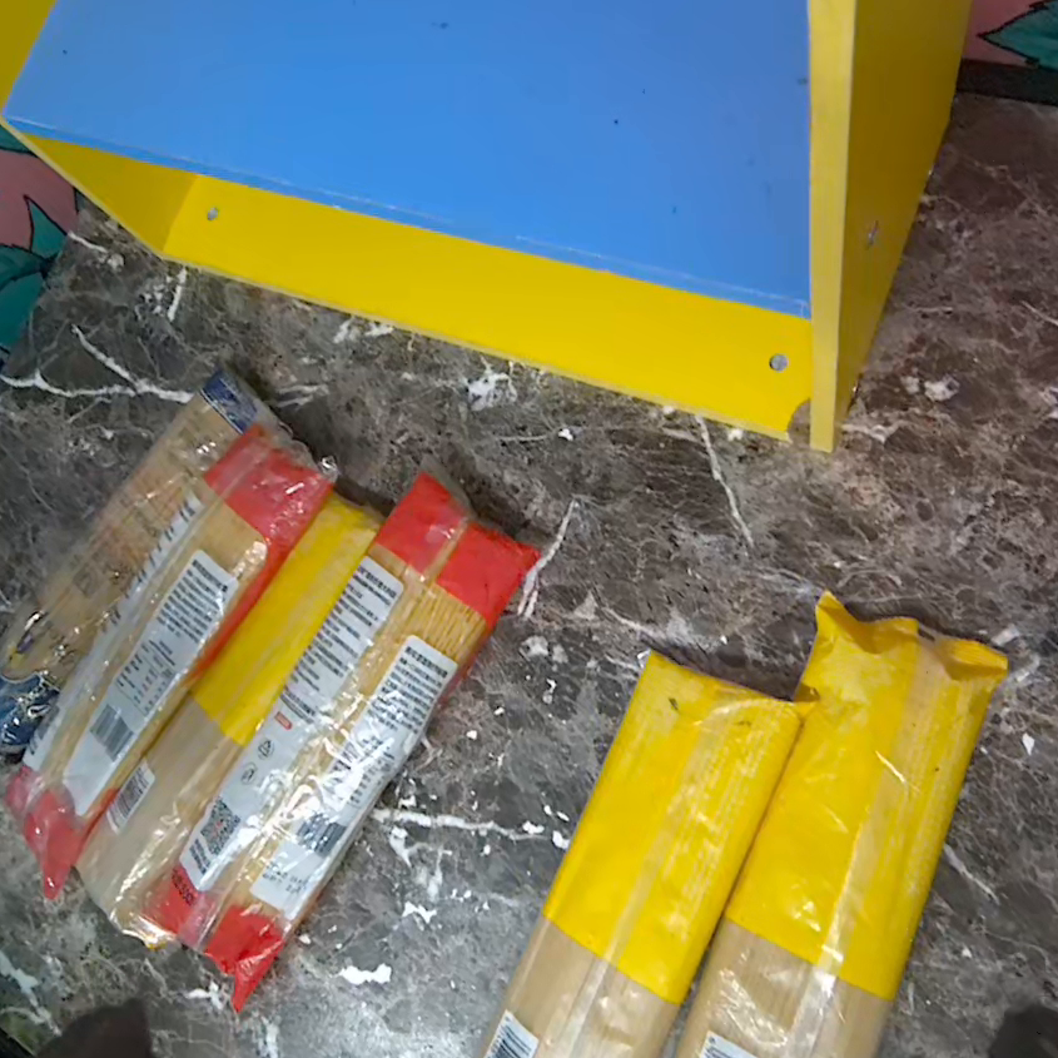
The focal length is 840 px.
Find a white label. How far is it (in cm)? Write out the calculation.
Location: (411, 689)
Edge pixels: (275, 908), (436, 650)
Span in pixels = sqrt((436 - 275)^2 + (908 - 650)^2) = 304 px
Physical span ≈ 15.9 cm
Depth = focal length * physical span / span in pixels = 840 * 15.9 / 304 = 43.9 cm
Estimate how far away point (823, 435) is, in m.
0.45
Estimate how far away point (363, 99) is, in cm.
42.4
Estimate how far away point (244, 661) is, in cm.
49.9
